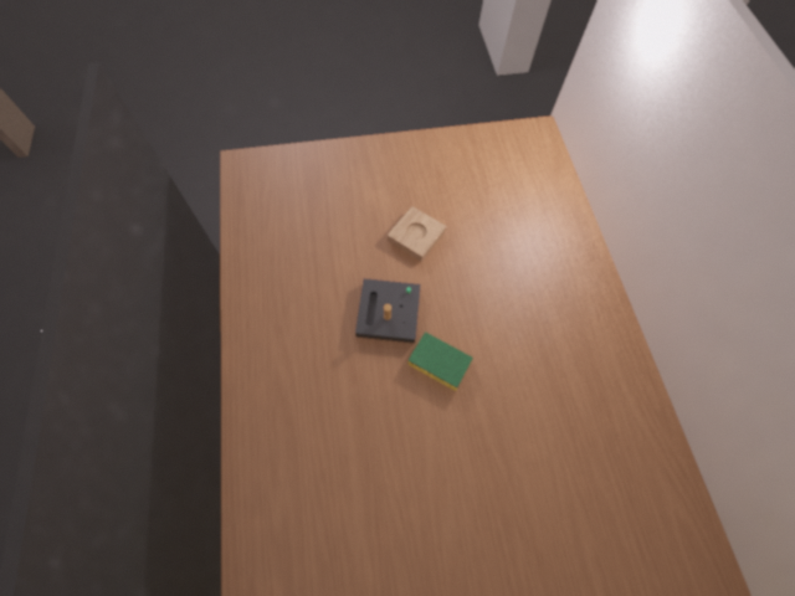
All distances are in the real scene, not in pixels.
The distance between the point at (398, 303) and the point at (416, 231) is 19.2 cm.
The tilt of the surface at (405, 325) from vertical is 90°.
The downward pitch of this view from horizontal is 65°.
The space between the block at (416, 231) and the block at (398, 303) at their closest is 6.9 cm.
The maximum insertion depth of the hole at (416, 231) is 0.8 cm.
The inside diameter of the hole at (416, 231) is 4.8 cm.
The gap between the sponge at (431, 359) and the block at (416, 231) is 17.9 cm.
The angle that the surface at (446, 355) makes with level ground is 0°.
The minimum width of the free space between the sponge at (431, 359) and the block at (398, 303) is 0.8 cm.
